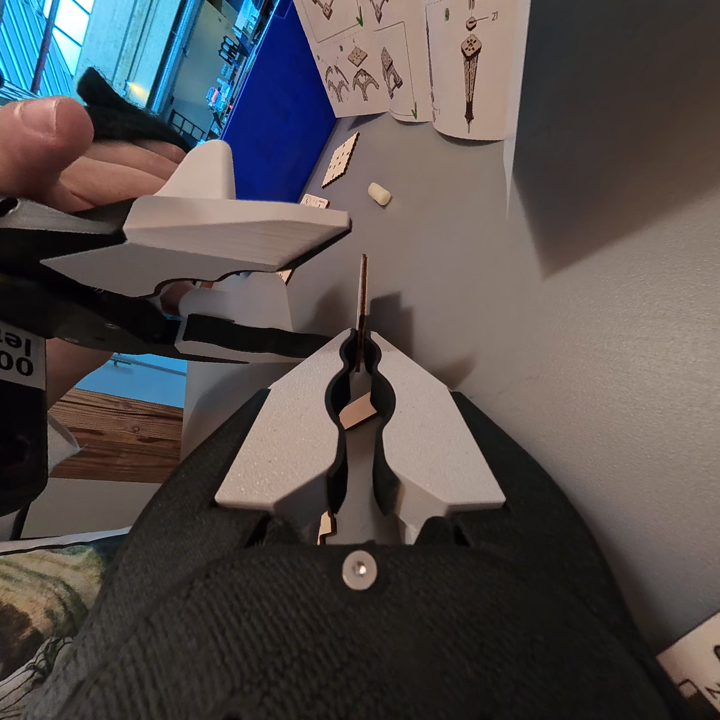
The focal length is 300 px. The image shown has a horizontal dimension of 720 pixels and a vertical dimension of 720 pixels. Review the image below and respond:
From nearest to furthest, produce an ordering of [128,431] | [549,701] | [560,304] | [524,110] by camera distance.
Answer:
[549,701] < [560,304] < [524,110] < [128,431]

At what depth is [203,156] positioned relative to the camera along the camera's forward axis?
11.3 centimetres

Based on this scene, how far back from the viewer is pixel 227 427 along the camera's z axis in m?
0.081

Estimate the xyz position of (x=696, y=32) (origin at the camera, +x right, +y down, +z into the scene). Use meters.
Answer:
(0.114, -0.111, 0.103)

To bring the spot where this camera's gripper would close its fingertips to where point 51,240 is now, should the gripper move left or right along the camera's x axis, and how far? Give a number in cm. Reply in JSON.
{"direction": "left", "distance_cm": 9.1}

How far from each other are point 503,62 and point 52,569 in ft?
1.697

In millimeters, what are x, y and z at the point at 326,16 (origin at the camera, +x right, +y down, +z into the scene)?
(-28, -289, 254)

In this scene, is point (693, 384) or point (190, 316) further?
point (190, 316)

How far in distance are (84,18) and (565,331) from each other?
7.466m

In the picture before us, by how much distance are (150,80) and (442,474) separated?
7319 millimetres

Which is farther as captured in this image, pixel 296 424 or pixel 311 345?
pixel 311 345

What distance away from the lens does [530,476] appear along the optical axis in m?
0.069

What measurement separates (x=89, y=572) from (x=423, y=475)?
412mm

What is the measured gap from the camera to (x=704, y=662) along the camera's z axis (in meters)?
0.063

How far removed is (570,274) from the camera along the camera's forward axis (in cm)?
11.0

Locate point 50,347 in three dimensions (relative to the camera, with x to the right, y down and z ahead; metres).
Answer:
(-0.263, -0.011, 0.256)

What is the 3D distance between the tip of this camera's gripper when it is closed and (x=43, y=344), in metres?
0.161

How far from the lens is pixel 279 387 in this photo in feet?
0.313

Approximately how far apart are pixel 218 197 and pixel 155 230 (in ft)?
0.081

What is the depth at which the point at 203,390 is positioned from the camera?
48.0 cm

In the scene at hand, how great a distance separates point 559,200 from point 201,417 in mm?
463

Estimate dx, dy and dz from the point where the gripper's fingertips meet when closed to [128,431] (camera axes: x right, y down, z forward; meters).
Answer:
(-0.640, 0.211, 0.682)

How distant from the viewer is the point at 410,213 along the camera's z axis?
198 mm

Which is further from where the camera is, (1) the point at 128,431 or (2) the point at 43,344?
(1) the point at 128,431

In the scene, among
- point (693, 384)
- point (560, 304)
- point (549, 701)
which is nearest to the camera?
point (549, 701)

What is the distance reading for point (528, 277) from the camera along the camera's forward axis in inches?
4.79

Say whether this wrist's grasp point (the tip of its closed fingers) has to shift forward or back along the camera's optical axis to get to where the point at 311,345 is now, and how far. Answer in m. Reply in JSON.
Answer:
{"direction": "forward", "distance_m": 0.027}
